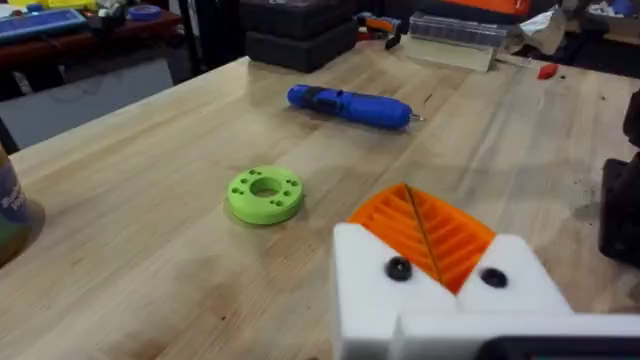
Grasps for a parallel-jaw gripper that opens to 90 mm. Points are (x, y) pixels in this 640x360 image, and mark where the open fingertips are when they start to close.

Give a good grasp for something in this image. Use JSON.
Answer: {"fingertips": [[266, 195], [313, 201]]}

